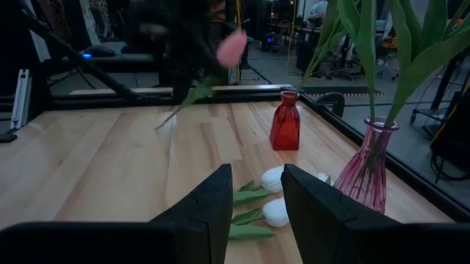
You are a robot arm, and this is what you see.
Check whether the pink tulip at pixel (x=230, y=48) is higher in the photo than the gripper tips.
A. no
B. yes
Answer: B
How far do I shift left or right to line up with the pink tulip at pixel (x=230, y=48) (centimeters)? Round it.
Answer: 2 centimeters left.
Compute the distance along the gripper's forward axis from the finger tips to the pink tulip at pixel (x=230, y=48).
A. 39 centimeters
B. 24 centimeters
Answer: B
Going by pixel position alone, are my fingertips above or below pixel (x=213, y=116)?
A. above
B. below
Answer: B
